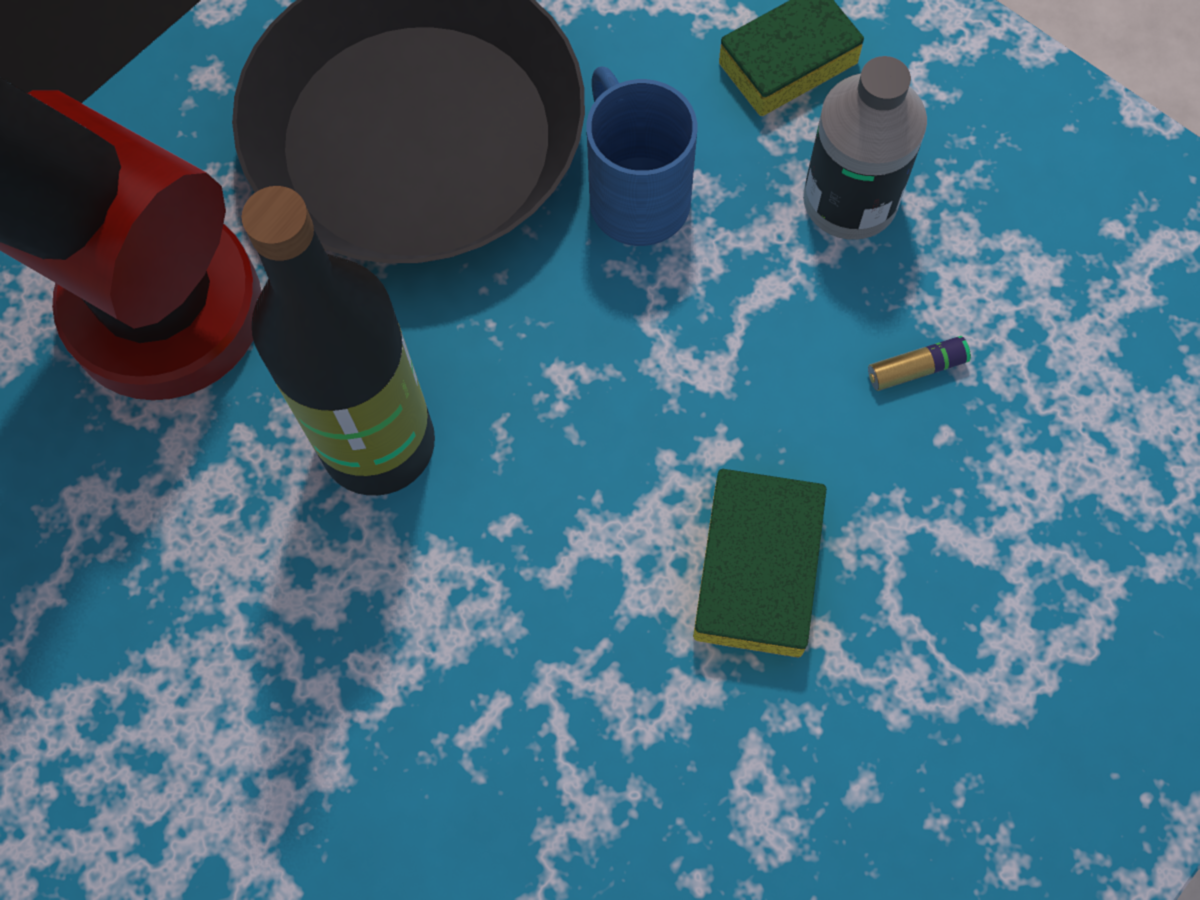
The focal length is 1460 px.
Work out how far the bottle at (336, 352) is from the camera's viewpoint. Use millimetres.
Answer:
~757mm.
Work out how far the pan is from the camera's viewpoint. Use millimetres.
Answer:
~1036mm.
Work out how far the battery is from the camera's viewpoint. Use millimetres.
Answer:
~952mm.
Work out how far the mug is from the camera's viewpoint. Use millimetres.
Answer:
~1005mm.
